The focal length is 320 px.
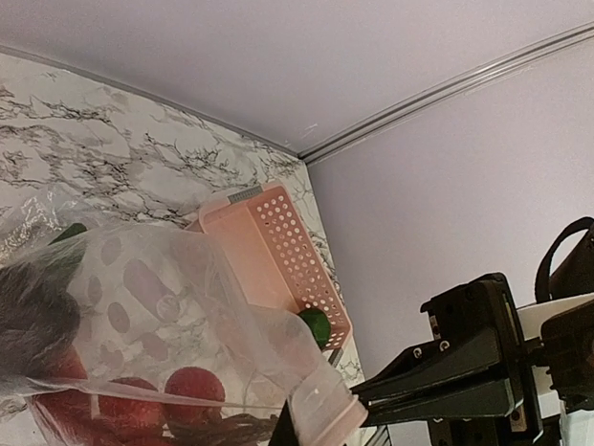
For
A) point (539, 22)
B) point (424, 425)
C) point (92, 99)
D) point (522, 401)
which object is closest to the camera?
point (522, 401)

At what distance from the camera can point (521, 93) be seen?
0.578 m

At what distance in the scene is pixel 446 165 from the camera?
672 millimetres

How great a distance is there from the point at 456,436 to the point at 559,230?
0.604 metres

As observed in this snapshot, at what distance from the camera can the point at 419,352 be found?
0.162 meters

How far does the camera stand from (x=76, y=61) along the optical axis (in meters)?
0.345

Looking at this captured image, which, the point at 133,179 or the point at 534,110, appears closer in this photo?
the point at 133,179

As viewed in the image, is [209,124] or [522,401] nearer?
[522,401]

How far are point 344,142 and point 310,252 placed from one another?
1.221ft

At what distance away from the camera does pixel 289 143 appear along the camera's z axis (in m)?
0.778

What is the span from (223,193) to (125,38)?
29.2 centimetres

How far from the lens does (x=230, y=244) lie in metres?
0.491

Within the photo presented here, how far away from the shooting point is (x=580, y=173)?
0.499 meters

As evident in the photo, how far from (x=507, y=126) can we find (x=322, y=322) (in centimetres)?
57.9

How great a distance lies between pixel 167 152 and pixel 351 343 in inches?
21.84

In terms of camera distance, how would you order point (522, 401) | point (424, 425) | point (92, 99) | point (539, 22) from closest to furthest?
point (522, 401), point (92, 99), point (539, 22), point (424, 425)

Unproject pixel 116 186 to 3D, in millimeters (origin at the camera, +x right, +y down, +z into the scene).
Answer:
(-225, -47, 359)

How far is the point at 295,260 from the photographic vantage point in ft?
1.811

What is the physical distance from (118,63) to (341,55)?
0.368 meters

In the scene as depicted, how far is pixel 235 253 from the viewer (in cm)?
49.6

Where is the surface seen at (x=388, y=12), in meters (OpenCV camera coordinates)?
(0.145, -0.340, 0.432)

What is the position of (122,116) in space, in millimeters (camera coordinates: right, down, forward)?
(-248, -153, 398)

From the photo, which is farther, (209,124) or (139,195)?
(209,124)
